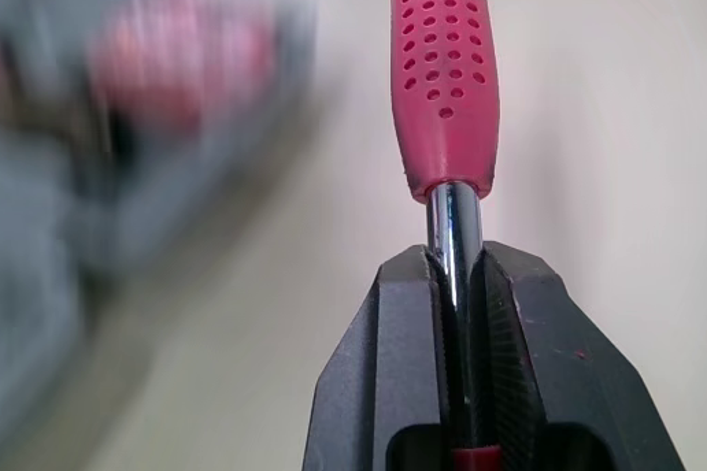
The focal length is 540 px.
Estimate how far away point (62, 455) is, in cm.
11.8
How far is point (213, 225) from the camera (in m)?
0.156
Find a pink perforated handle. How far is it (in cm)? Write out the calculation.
Pixel: (444, 80)
Endpoints: (392, 46), (492, 44)
Apparent size = sqrt((492 - 392)^2 + (46 - 44)^2) = 100 px
Real size ≈ 2.1 cm
Distance from the camera = focal length * real size / apparent size = 540 * 2.1 / 100 = 11.3 cm
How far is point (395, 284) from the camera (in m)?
0.077
